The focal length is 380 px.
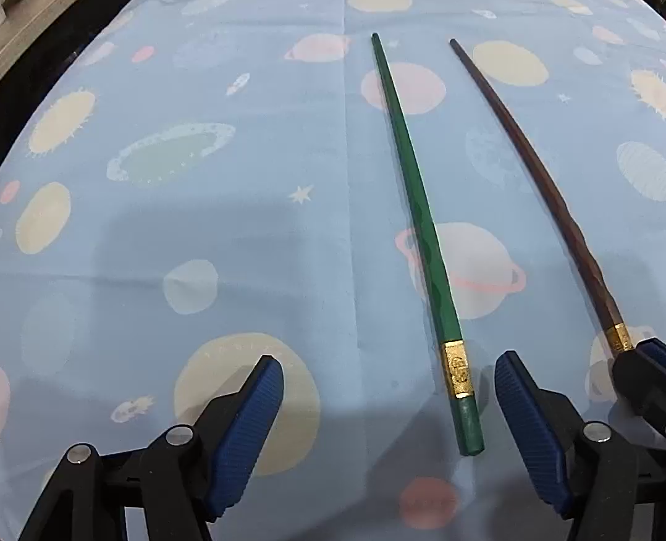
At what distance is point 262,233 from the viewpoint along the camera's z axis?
154 millimetres

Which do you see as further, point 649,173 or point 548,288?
point 649,173

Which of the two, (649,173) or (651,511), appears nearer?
(651,511)

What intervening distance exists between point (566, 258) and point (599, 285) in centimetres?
1.9

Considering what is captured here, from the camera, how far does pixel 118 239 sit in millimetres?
159

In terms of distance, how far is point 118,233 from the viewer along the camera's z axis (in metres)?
0.160

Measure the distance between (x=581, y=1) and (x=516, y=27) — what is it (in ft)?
0.520

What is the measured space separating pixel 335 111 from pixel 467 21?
14.6cm

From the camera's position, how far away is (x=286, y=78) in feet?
0.652

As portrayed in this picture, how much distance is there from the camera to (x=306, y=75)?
0.199 metres

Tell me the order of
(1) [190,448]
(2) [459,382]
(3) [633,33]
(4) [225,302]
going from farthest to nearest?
(3) [633,33] → (4) [225,302] → (2) [459,382] → (1) [190,448]

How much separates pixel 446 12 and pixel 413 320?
0.794ft

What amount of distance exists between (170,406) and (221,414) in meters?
0.051

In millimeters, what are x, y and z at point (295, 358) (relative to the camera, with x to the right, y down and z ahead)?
(-14, 31, 131)

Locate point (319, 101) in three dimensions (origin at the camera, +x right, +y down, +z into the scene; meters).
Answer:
(-0.009, -0.089, 0.187)

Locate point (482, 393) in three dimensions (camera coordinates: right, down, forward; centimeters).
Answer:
(5.0, 4.3, 11.9)

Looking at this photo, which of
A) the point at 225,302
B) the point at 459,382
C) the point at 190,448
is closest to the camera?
the point at 190,448

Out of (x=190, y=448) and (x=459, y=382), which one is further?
(x=459, y=382)

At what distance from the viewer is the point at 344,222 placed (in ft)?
0.503

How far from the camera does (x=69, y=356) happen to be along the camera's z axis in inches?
5.32

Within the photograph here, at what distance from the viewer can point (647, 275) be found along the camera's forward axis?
0.131 m

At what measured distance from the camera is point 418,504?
4.13 inches

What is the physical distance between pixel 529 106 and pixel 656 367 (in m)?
0.156
